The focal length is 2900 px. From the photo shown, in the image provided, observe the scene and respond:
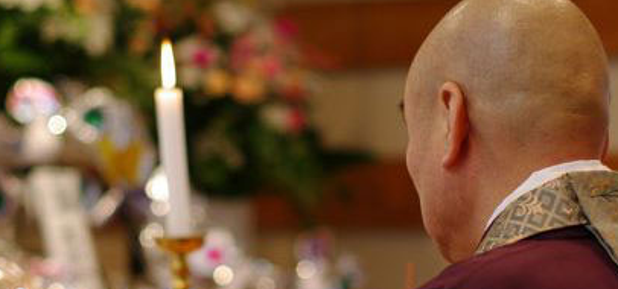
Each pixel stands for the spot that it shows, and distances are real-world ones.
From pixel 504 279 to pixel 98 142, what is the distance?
3028mm

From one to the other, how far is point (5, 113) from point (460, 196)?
3.01m

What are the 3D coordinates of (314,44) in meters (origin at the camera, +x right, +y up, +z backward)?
(0.02, 0.28, -8.21)

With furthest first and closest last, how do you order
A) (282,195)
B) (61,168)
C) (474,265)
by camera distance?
(282,195) > (61,168) > (474,265)

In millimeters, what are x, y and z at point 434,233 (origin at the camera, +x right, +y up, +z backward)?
(108, -77, -2502)

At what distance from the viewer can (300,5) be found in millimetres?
8238

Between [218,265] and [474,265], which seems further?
[218,265]

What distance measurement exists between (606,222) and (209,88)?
367 centimetres

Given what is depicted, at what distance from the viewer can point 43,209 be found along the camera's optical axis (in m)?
4.71

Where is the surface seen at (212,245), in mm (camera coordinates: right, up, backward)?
(-174, -183, -5233)

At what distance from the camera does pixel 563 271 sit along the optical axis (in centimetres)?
217

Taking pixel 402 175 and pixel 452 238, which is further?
pixel 402 175

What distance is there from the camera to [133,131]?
17.1 feet

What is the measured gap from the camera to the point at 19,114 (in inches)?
204

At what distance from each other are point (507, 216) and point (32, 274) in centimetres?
170

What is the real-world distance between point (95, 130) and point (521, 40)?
111 inches

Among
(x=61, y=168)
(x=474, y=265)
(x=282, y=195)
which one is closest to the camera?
(x=474, y=265)

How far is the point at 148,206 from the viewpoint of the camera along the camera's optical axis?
5.49 meters

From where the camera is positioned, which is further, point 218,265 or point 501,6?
point 218,265

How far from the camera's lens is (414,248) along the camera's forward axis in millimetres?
7972

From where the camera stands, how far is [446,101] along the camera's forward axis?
2.39 meters

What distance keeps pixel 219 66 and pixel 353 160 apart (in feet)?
4.24

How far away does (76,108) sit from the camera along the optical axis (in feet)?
16.8
